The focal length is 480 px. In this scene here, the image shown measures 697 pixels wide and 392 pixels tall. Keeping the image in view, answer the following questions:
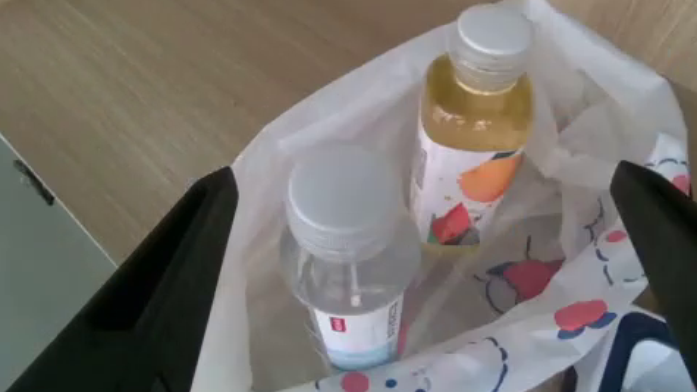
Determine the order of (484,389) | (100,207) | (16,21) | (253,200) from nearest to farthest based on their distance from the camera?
(484,389), (253,200), (100,207), (16,21)

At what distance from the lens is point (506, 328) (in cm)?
22.9

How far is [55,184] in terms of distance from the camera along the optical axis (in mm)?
402

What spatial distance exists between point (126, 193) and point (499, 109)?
0.988ft

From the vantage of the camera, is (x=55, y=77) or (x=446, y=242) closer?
(x=446, y=242)

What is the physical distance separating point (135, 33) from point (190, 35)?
2.25 inches

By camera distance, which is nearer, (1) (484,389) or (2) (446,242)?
(1) (484,389)

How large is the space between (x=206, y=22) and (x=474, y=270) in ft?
1.276

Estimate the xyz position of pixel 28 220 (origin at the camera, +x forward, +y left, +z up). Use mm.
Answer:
(1257, 811, -64)

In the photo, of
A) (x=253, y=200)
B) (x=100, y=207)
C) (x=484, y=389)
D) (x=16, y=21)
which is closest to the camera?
(x=484, y=389)

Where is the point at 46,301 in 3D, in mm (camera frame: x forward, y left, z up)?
(1123, 689, -242)

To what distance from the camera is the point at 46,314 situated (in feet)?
3.623

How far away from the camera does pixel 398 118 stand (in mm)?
319

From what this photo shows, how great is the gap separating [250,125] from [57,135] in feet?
0.545

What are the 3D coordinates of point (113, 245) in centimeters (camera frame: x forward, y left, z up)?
(36.6, 17.5, -3.7)

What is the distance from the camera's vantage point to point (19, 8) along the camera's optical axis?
53.9 centimetres

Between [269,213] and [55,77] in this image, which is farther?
[55,77]

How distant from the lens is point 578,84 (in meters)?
0.330

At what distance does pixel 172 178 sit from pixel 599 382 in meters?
0.339

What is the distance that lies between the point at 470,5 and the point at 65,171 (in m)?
0.437

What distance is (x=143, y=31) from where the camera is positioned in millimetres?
514

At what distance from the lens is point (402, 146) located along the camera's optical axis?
0.335 meters

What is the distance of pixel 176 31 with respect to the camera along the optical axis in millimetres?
512
